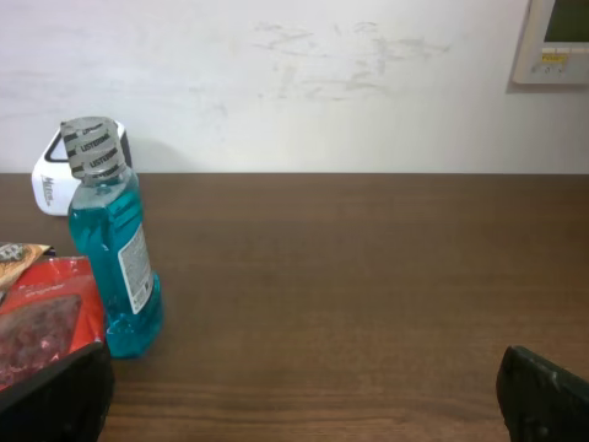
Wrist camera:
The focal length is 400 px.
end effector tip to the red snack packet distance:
27.1 centimetres
